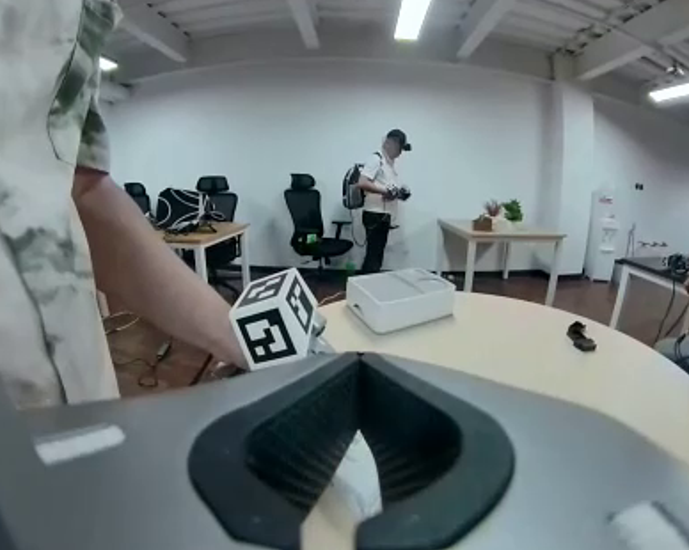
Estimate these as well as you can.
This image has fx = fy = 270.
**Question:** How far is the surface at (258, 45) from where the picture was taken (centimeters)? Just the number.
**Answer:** 228.9

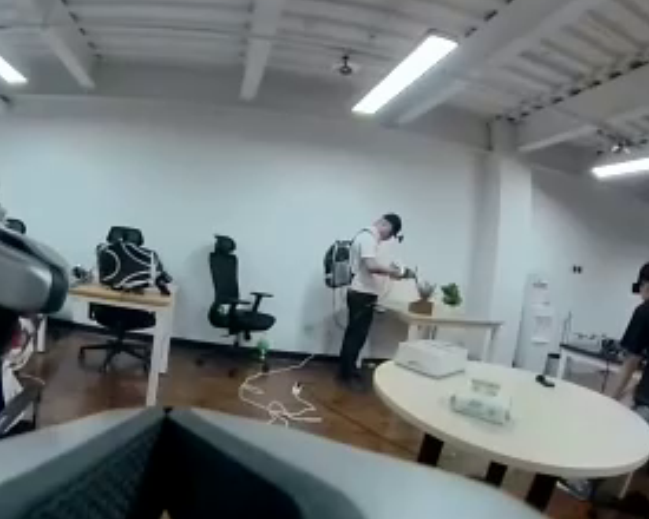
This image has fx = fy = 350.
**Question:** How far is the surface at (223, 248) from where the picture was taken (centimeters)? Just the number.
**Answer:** 332.0

